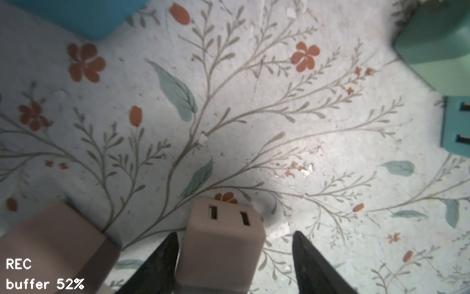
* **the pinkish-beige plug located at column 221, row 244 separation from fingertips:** 2 cm
